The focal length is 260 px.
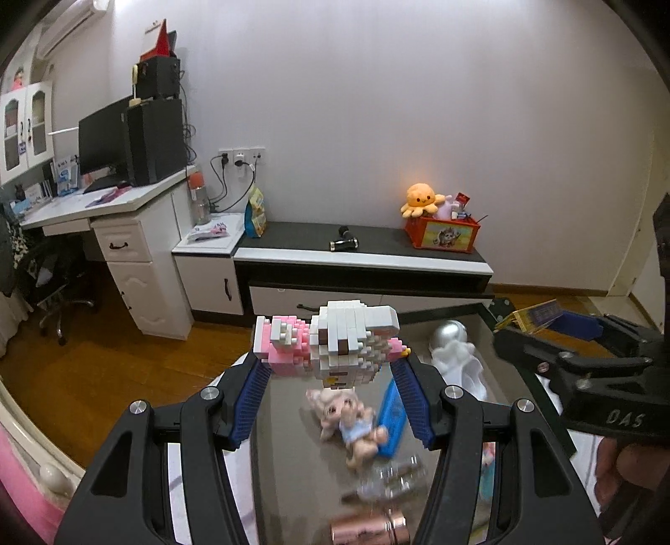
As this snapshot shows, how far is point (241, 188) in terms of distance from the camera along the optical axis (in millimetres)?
1197

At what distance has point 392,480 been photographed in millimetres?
153

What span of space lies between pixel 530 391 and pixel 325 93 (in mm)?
1226

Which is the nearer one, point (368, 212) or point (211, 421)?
point (211, 421)

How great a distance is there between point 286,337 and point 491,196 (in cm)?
152.7

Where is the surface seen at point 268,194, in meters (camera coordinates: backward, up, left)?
(-1.231, 0.410, 0.305)

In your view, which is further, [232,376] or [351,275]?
[351,275]

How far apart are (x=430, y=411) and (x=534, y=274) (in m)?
2.086

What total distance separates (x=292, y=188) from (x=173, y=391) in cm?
109.9

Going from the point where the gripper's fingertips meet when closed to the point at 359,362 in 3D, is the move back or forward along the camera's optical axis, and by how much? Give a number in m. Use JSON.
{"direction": "back", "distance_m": 0.051}

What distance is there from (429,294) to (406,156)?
65.9cm

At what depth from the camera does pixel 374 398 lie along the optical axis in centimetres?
24.1

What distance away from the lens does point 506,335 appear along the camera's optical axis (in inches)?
4.38

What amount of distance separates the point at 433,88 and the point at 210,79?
1057 mm

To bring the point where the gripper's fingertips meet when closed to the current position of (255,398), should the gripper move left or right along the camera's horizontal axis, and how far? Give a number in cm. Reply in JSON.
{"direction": "left", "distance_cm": 2.6}

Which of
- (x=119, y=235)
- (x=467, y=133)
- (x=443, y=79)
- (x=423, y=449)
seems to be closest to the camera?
(x=423, y=449)

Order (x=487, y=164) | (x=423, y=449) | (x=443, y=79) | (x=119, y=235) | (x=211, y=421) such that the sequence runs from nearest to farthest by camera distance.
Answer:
(x=211, y=421), (x=423, y=449), (x=119, y=235), (x=443, y=79), (x=487, y=164)

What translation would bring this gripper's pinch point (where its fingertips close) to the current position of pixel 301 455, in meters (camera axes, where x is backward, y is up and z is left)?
(-0.057, -0.124, 0.024)

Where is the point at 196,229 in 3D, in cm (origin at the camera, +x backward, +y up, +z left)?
(-109.7, 21.8, 62.8)

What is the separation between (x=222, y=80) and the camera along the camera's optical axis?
0.881m

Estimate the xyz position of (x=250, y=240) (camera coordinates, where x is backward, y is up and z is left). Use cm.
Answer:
(-113.3, 16.2, 35.6)

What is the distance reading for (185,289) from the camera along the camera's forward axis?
1.102m

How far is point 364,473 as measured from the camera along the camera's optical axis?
6.41 inches

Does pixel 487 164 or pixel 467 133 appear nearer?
pixel 467 133

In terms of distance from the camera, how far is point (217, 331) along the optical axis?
119.6 cm

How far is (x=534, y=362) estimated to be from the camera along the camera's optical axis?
0.090 m

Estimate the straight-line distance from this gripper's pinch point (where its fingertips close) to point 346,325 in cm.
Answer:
5.2
